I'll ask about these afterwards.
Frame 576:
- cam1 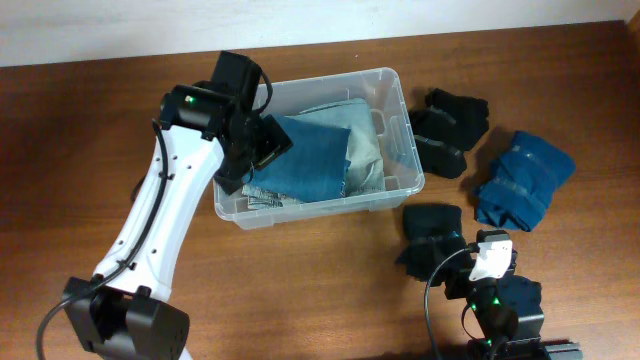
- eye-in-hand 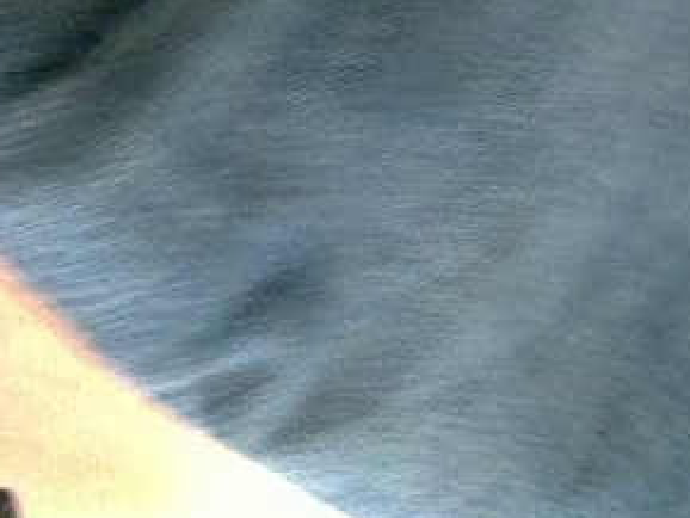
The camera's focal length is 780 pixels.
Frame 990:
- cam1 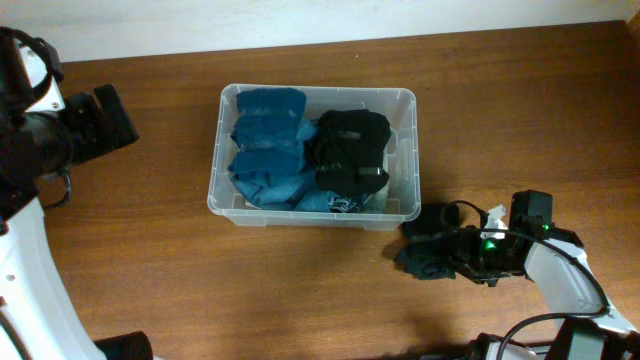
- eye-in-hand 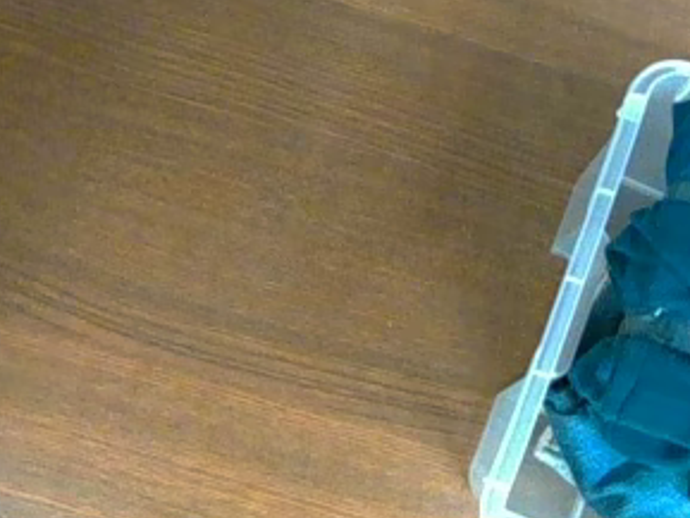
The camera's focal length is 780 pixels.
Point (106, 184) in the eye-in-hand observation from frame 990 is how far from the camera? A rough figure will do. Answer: 0.52 meters
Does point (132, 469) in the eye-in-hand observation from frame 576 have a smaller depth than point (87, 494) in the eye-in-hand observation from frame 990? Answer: Yes
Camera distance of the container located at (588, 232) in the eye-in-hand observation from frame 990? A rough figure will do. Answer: 0.40 meters
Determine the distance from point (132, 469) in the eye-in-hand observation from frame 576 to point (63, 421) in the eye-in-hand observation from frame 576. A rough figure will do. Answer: 0.03 meters
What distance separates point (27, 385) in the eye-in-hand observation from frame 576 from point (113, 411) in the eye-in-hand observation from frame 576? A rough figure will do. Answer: 0.03 meters
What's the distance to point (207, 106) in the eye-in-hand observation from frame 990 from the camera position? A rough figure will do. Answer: 0.53 meters
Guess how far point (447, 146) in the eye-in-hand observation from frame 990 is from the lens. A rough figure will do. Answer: 0.53 meters
